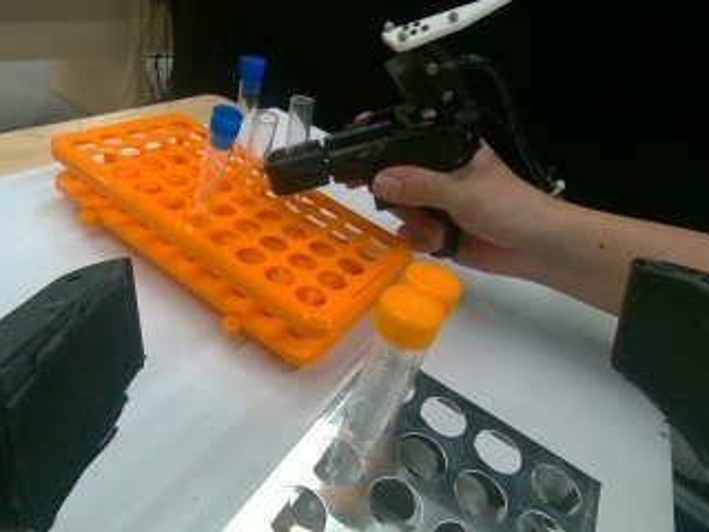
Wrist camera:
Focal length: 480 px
I want to know how far the spot at (49, 138) is from the camera. Answer: 44.8 centimetres
How far is the spot at (557, 256) to the spot at (49, 138)? Answer: 46.2 centimetres
Work out how far the spot at (526, 426) is from the camera's viewpoint. Answer: 30.4 centimetres
Work out how far the spot at (156, 453) is from the camera's viewpoint. Answer: 22.2 centimetres
how far away is the spot at (295, 231) from the camera in this shot Answer: 32.3 centimetres
Which sits closer to the camera, the spot at (557, 256) or the spot at (198, 435), in this frame? Answer: the spot at (198, 435)
